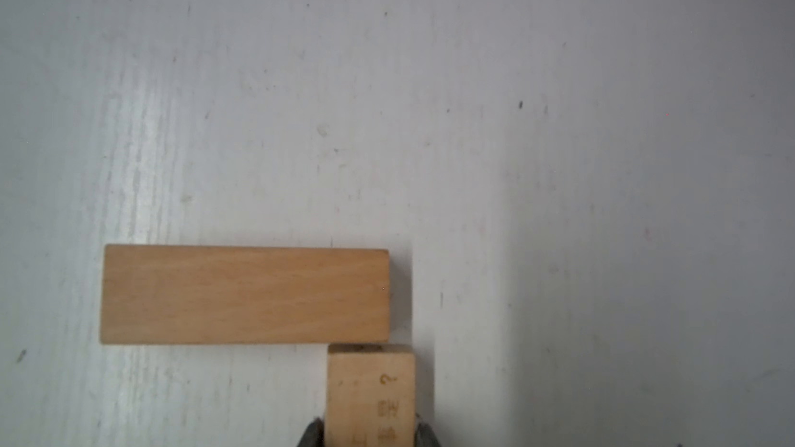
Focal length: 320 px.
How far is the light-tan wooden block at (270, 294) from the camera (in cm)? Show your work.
Real size ≈ 7.4 cm
Edge pixels: (102, 294), (389, 294)
Apparent size = 389 − 102 = 287 px
Depth = focal length × real size ÷ apparent size = 320 × 7.4 ÷ 287 = 8.3 cm
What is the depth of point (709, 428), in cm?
11.1
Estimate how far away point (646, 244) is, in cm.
11.4
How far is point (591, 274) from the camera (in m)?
0.111
